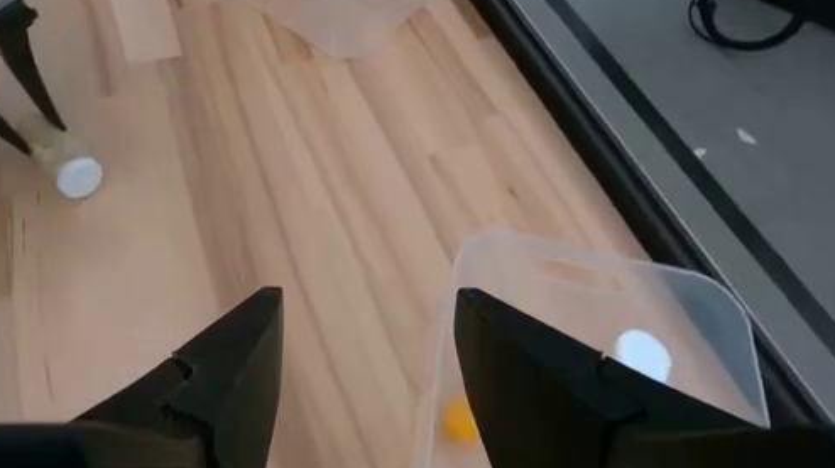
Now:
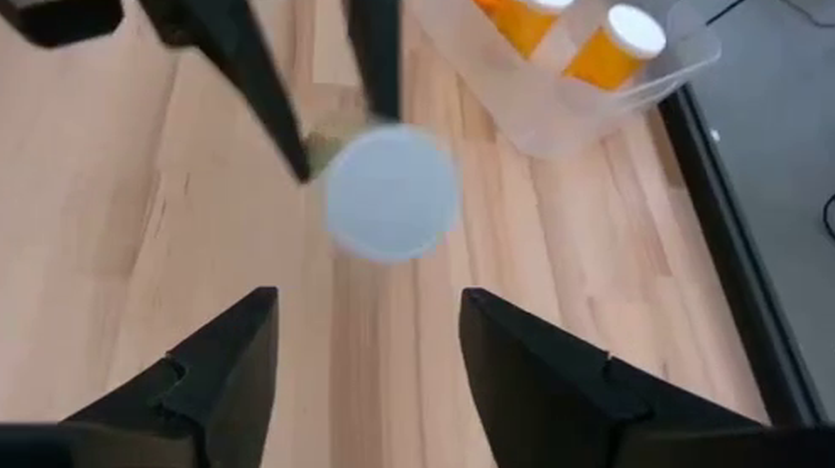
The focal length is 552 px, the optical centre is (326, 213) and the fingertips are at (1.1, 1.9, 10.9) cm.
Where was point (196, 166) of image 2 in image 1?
[42, 180]
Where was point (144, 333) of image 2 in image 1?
[38, 342]
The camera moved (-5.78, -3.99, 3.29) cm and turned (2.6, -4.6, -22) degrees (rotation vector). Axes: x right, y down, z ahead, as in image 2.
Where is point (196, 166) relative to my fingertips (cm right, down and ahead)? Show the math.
In image 1: (42, 180)
Lens distortion: small
Corrected for the turn = (42, 180) rotated by (-2.6, 4.6, 22) degrees = (123, 114)
Disparity in x = 123 - 196 = -73 px
Pixels from centre = 123 - 326 = -203 px
Depth = (focal length * move right - pixels from centre * move ahead) / disparity = (552 * (-5.78) - (-203) * 3.29) / (-73) = (-3190.56 - (-667.87)) / (-73) = -2522.69 / (-73) = 34.6 cm
Right of the camera = (x - centre x) * depth / focal length = (196 - 326) * 34.6 / 552 = -8.1 cm
Down from the camera = (y - centre y) * depth / focal length = (166 - 213) * 34.6 / 552 = -2.9 cm
From the fingertips = (right, down, depth) - fingertips = (-8.1, -2.9, 34.6) - (1.1, 1.9, 10.9) = (-9.2, -4.8, 23.7) cm
Between the fingers? no
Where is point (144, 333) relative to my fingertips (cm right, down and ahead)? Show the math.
In image 1: (38, 342)
Lens distortion: small
Corrected for the turn = (38, 342) rotated by (-2.6, 4.6, 22) degrees = (59, 257)
Disparity in x = 59 - 144 = -85 px
Pixels from centre = 59 - 326 = -267 px
Depth = (focal length * move right - pixels from centre * move ahead) / disparity = (552 * (-5.78) - (-267) * 3.29) / (-85) = (-3190.56 - (-878.43)) / (-85) = -2312.13 / (-85) = 27.2 cm
Right of the camera = (x - centre x) * depth / focal length = (144 - 326) * 27.2 / 552 = -9.0 cm
Down from the camera = (y - centre y) * depth / focal length = (333 - 213) * 27.2 / 552 = 5.9 cm
From the fingertips = (right, down, depth) - fingertips = (-9.0, 5.9, 27.2) - (1.1, 1.9, 10.9) = (-10.1, 4.0, 16.3) cm
Between the fingers? no
